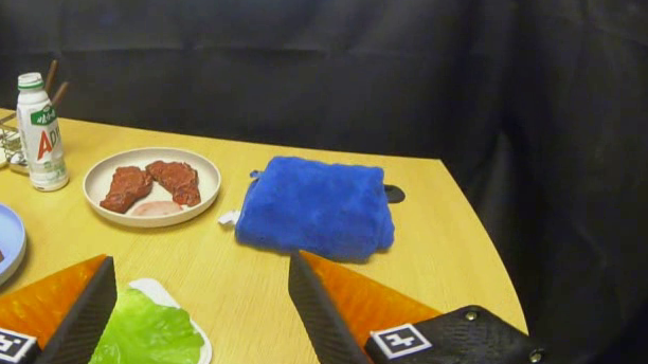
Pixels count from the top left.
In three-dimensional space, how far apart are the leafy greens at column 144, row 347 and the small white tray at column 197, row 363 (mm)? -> 47
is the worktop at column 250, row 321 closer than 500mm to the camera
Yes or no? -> yes
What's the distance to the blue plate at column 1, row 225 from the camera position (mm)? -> 280
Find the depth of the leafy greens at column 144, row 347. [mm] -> 231
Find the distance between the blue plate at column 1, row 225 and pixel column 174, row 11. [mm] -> 573
